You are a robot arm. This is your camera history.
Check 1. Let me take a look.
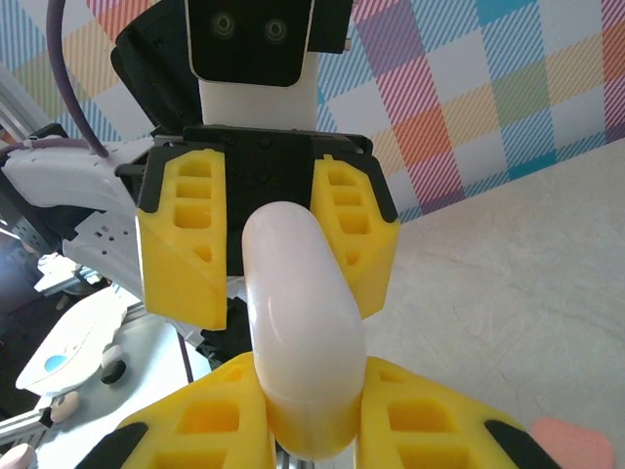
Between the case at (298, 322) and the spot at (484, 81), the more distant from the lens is the spot at (484, 81).
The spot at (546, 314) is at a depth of 44.9 centimeters.
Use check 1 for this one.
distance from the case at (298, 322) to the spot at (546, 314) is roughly 48.2 centimeters
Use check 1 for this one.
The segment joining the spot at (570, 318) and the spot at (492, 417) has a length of 46.1 centimeters.
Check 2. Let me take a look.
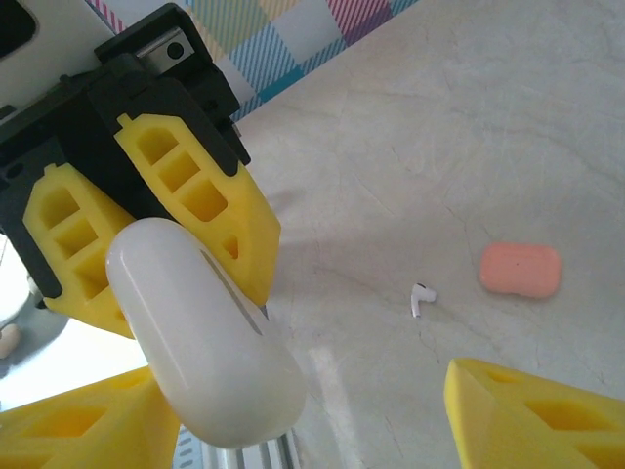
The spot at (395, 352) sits 35.3 centimeters from the camera.
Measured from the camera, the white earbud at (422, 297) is 36.1 centimeters away.
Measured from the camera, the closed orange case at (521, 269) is 31.6 centimeters away.
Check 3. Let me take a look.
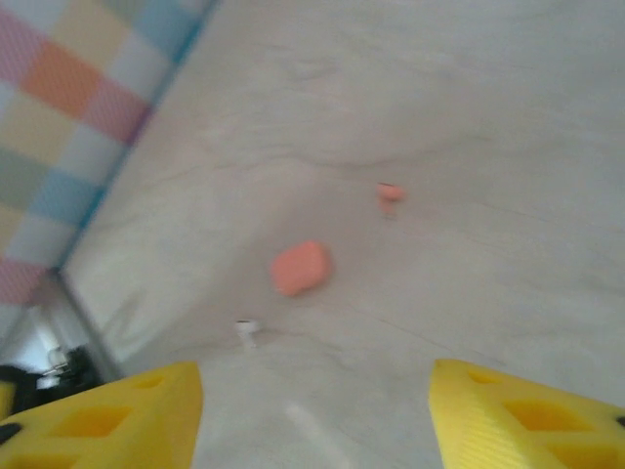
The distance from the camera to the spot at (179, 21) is 66.8 centimeters.
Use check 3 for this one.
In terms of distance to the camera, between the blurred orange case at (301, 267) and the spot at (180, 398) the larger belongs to the blurred orange case at (301, 267).
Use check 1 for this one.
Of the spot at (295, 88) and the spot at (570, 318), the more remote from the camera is the spot at (570, 318).
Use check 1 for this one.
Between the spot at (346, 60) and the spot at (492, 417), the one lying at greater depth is the spot at (346, 60).
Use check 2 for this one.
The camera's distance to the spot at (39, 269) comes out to 10.4 centimeters.
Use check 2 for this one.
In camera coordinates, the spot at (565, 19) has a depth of 42.7 centimeters.
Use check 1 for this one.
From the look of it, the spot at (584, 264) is 47.7 centimeters from the camera.
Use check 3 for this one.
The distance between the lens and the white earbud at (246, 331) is 39.8 centimeters.
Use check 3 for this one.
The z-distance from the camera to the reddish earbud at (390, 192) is 35.3 centimeters.
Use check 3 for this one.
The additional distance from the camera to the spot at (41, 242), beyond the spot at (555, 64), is 34.7 centimeters.
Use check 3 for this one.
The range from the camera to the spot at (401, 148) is 37.2 centimeters.
